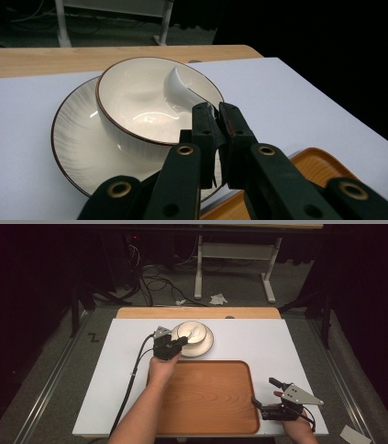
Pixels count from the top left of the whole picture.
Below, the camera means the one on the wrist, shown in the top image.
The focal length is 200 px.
the point at x=264, y=126 depth from viewpoint: 29.6 centimeters
dist the point at x=229, y=102 to the point at x=259, y=180: 23.8 centimeters
range to the point at x=262, y=160: 6.5 centimeters
more distant: the point at x=257, y=185 or the point at x=229, y=102: the point at x=229, y=102
the point at x=264, y=126 to the point at x=224, y=154 dist: 23.0 centimeters
true distance the point at x=262, y=160 to the point at x=257, y=185: 0.9 centimeters
the point at x=345, y=186 depth value: 5.5 centimeters
depth reading for the point at x=259, y=180: 6.2 centimeters
